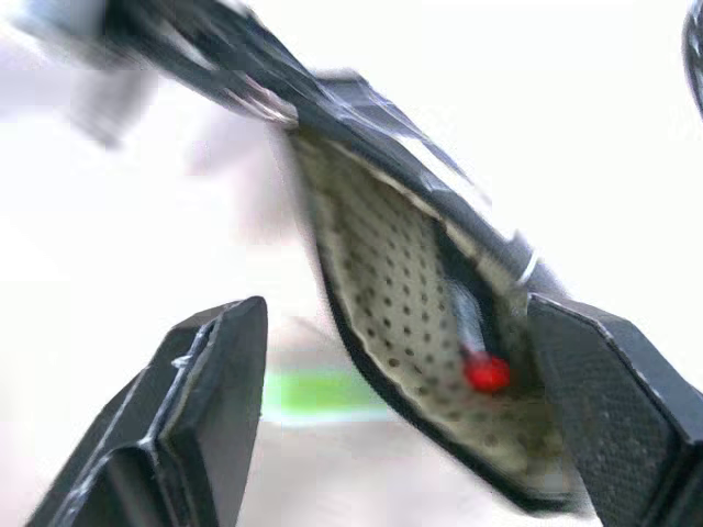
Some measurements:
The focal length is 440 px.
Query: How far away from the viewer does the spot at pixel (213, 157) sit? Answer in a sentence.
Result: The depth is 9.0 inches.
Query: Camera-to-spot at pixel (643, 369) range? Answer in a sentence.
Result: It's roughly 2.5 inches from the lens.
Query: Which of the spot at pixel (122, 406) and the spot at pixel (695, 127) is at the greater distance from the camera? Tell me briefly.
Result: Probably the spot at pixel (695, 127).
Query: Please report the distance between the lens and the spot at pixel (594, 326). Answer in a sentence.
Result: It's roughly 2.9 inches from the lens.
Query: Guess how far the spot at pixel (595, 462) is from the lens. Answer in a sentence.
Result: It's 2.9 inches away.
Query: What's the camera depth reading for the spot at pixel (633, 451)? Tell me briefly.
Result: 2.5 inches from the camera.
